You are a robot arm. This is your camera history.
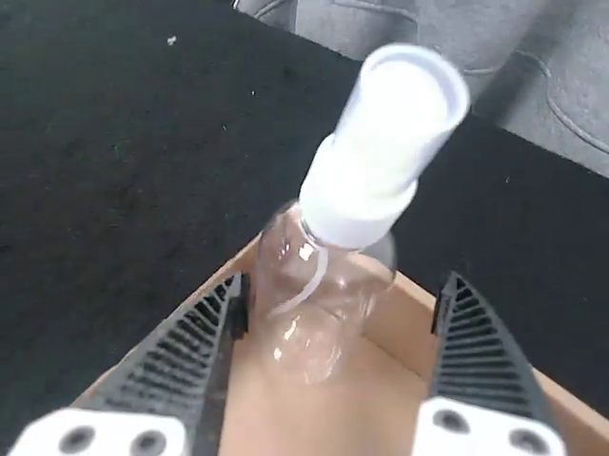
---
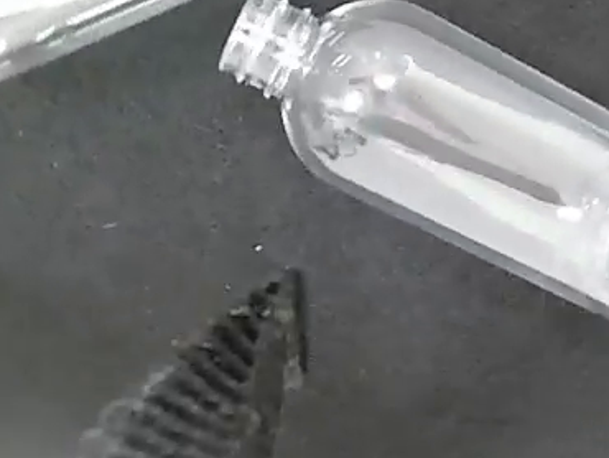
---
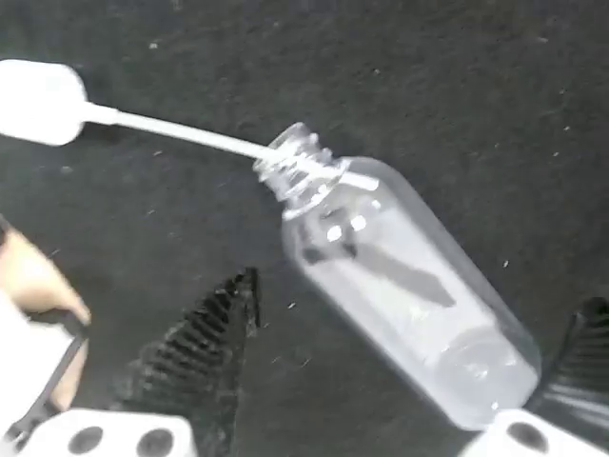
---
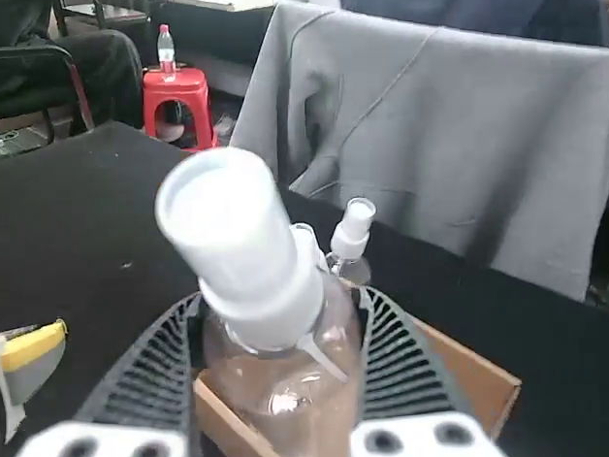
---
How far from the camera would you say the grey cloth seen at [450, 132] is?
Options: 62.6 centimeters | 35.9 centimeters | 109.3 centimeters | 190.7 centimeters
62.6 centimeters
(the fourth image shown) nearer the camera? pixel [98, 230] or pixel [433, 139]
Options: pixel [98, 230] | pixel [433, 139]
pixel [98, 230]
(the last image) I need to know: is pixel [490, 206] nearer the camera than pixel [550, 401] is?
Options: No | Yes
No
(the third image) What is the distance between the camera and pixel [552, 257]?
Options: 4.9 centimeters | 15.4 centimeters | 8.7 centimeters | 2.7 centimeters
15.4 centimeters
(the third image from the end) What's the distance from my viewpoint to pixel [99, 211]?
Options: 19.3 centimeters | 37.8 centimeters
19.3 centimeters
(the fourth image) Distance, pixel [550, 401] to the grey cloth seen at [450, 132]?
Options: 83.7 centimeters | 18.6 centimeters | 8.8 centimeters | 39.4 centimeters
39.4 centimeters
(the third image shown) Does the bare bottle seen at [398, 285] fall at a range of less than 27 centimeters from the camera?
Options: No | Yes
Yes
